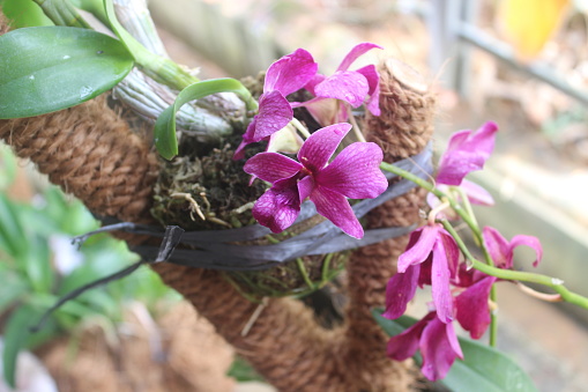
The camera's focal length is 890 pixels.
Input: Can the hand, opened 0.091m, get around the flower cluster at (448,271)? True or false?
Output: true
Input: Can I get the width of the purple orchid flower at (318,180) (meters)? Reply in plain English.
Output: The real width of the purple orchid flower at (318,180) is roughly 0.053m.
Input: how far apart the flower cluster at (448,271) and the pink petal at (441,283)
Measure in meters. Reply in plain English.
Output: The flower cluster at (448,271) and the pink petal at (441,283) are 0.010m apart.
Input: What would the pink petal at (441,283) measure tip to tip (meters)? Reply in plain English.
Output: The maximum extent of the pink petal at (441,283) is roughly 0.036m.
